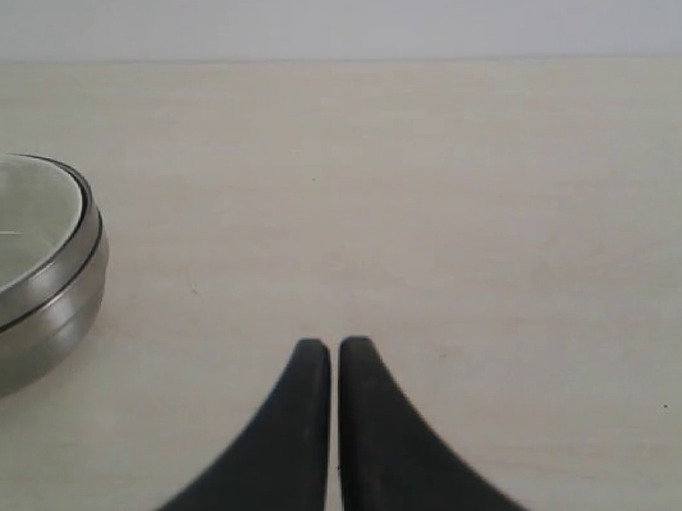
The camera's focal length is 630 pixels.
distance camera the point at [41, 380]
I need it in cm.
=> Roughly 34cm.
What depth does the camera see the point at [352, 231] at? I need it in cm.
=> Roughly 43cm.
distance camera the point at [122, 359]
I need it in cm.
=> Roughly 34cm.
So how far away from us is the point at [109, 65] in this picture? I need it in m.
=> Roughly 0.65m.
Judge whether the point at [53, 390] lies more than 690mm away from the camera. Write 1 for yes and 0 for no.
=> 0
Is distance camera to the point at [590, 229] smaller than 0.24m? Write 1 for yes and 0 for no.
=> 0
